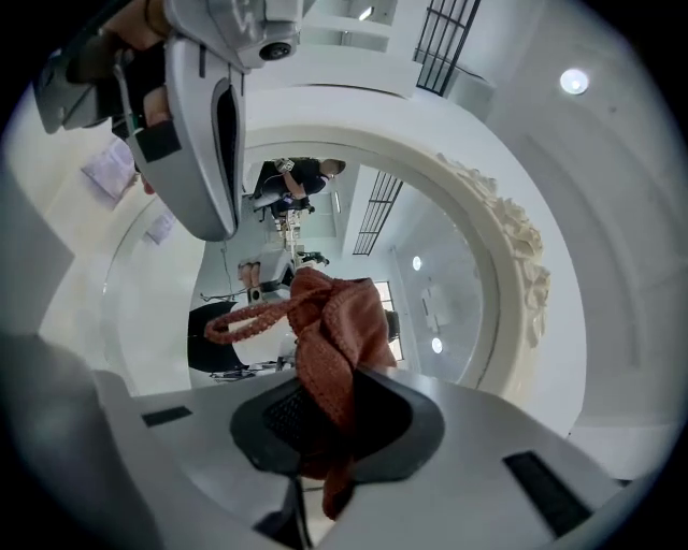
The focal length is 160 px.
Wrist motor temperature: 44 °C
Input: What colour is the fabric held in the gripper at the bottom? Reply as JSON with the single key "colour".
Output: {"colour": "reddish-brown"}
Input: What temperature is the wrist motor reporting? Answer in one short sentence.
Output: The wrist motor is reporting 44 °C.
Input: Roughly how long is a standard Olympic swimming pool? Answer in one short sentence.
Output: An Olympic swimming pool is 50 metres long.
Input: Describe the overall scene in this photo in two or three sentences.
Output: A wide fisheye view shows a gripper holding a piece of fabric in front of a round mirror with a pale frame decorated with sculpted flowers. The mirror reflects a bright white room with a person, ceiling lights and dark bars. Another grey gripper device, with a hand on it, is visible at the upper left.
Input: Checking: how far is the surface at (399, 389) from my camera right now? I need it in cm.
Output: roughly 6.1 centimetres
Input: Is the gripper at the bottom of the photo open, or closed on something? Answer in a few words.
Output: Closed on some fabric
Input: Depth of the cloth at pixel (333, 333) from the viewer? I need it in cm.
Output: roughly 9.2 centimetres
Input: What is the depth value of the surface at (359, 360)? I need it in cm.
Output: roughly 10.0 centimetres
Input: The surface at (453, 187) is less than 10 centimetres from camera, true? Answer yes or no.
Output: no
